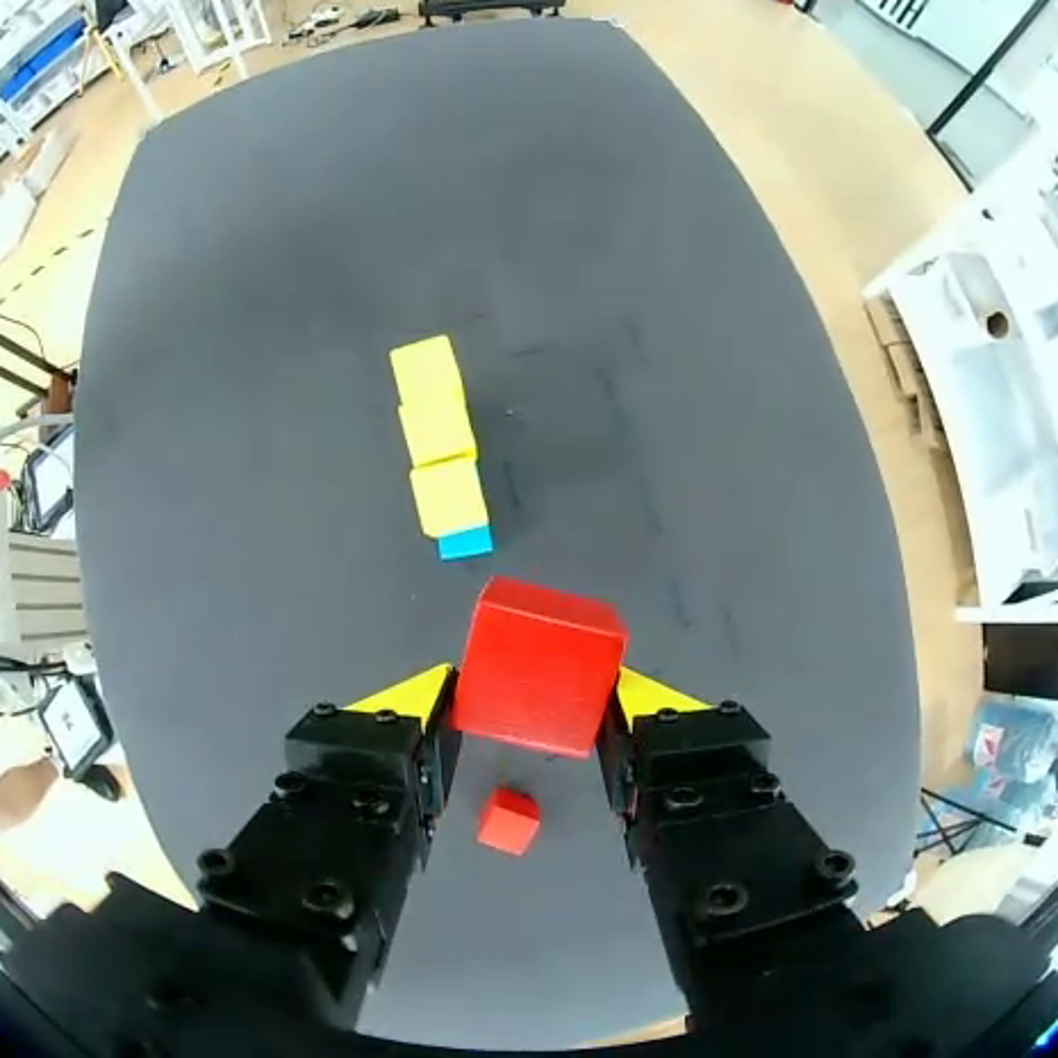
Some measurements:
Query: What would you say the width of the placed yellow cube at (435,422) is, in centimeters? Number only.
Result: 3.1
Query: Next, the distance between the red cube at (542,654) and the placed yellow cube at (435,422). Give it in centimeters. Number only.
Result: 15.1
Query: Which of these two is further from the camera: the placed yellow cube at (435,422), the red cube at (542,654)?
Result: placed yellow cube
